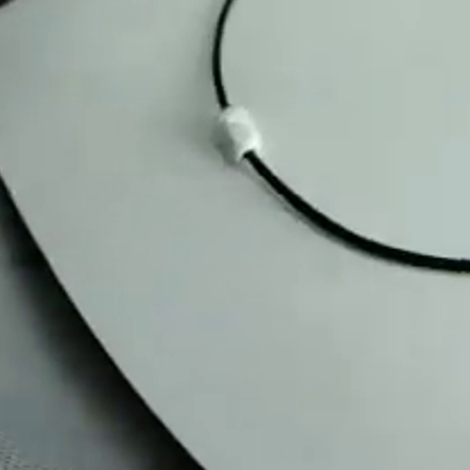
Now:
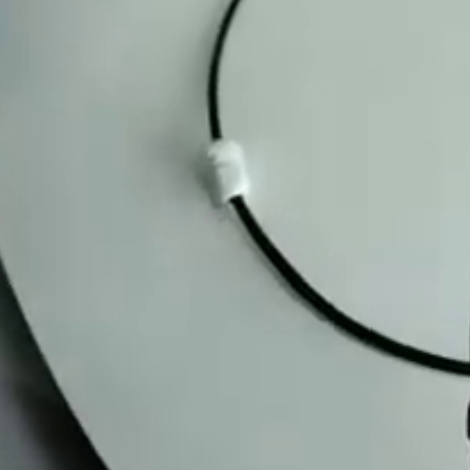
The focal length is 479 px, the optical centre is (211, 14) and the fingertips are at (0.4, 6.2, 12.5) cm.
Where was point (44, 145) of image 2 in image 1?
[67, 142]
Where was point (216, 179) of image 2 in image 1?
[229, 138]
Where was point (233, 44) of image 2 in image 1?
[231, 32]
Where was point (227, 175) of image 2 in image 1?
[238, 133]
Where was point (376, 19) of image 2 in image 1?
[351, 2]
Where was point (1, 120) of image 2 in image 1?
[25, 125]
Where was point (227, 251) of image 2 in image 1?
[244, 200]
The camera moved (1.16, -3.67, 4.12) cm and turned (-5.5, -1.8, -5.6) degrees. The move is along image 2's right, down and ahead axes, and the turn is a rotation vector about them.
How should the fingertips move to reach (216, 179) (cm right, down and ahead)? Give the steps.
Same point in image 1: (229, 138)
Lens distortion: small
Corrected for the turn = (229, 138) rotated by (5.5, 1.8, 5.6) degrees = (234, 92)
Shift in y = 92 − 179 = -87 px
Pixels from centre = 92 − 14 = 78 px
Depth = (focal length × move down − pixels from centre × move ahead) / shift = (479 × (-3.67) − 78 × 4.12) / (-87) = (-1757.93 − 321.36) / (-87) = -2079.29 / (-87) = 23.9 cm
Right of the camera ≈ 0.3 cm
Down from the camera ≈ 8.6 cm
From the fingertips = (right, down, depth) − fingertips = (0.3, 8.6, 23.9) − (0.4, 6.2, 12.5) = (-0.1, 2.4, 11.4) cm
Between the fingers? no
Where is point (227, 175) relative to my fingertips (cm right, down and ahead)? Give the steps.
Same point in image 1: (238, 133)
Lens distortion: small
Corrected for the turn = (238, 133) rotated by (5.5, 1.8, 5.6) degrees = (243, 88)
Shift in y = 88 − 175 = -87 px
Pixels from centre = 88 − 14 = 74 px
Depth = (focal length × move down − pixels from centre × move ahead) / shift = (479 × (-3.67) − 74 × 4.12) / (-87) = (-1757.93 − 304.88) / (-87) = -2062.81 / (-87) = 23.7 cm
Right of the camera ≈ 0.8 cm
Down from the camera ≈ 8.3 cm
From the fingertips = (right, down, depth) − fingertips = (0.8, 8.3, 23.7) − (0.4, 6.2, 12.5) = (0.4, 2.1, 11.2) cm
Between the fingers? no
